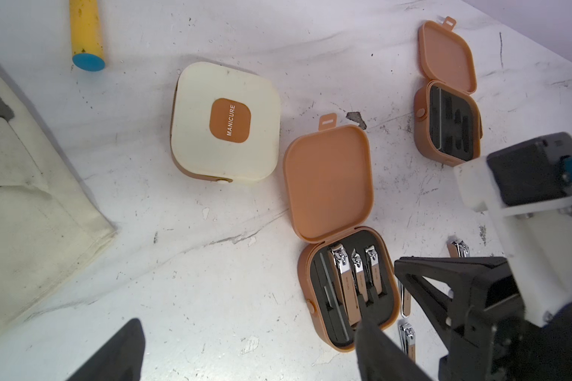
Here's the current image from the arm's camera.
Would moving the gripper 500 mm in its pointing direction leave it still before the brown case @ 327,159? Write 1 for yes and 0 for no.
0
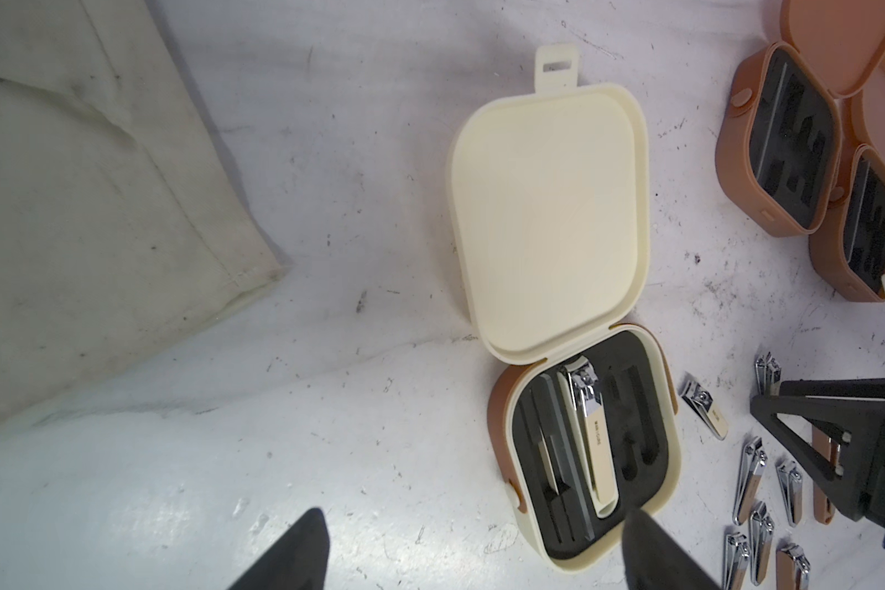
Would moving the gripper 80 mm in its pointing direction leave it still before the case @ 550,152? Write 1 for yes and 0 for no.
1
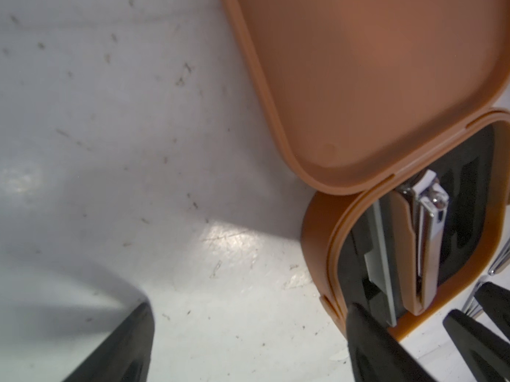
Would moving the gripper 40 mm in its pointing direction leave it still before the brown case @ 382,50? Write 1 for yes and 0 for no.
0
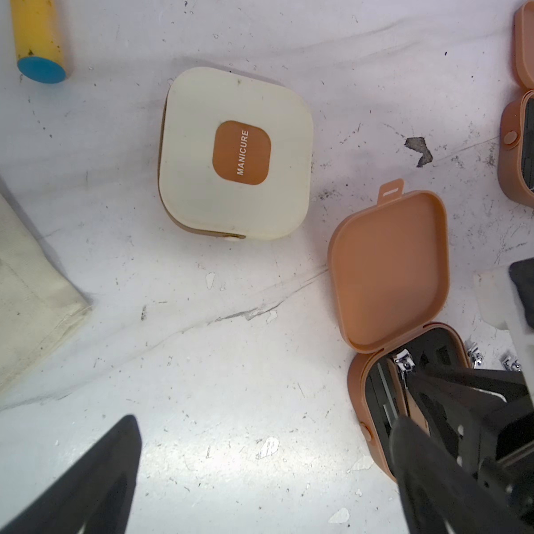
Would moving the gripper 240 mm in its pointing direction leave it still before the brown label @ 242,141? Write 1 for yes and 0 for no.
0
